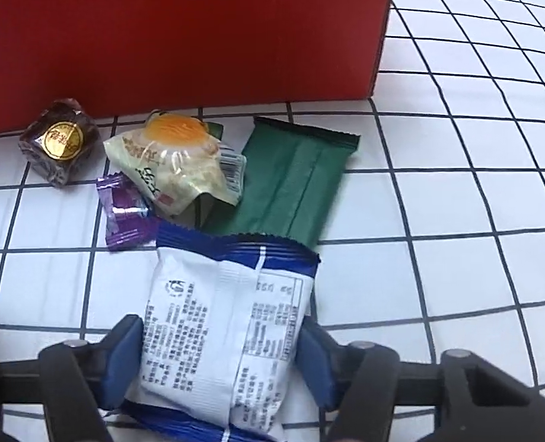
Input: Depth to pixel column 232, row 55, please. Roughly is fine. Don't use digits.
Output: Twenty centimetres
Input: I'm checking: pixel column 282, row 362 further than 7.7 centimetres from the camera?
Output: Yes
Input: Does pixel column 90, row 224 appear deeper in the image than the white-and-blue packet at column 230, row 329?
Output: Yes
